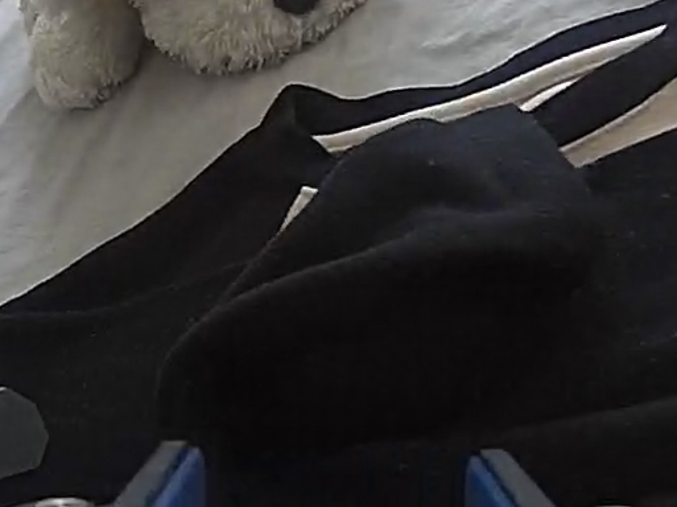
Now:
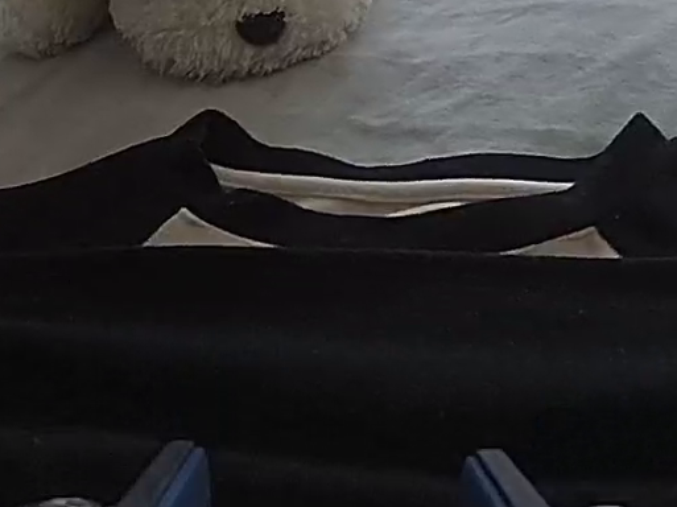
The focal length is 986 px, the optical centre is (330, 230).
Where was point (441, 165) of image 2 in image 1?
[530, 55]
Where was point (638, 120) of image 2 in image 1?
out of view
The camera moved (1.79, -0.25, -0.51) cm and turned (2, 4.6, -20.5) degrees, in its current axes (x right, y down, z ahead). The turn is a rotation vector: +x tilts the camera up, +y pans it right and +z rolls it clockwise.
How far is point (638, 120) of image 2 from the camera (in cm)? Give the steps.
Same point in image 1: out of view, so can't triangulate
Estimated depth ≈ 30.7 cm
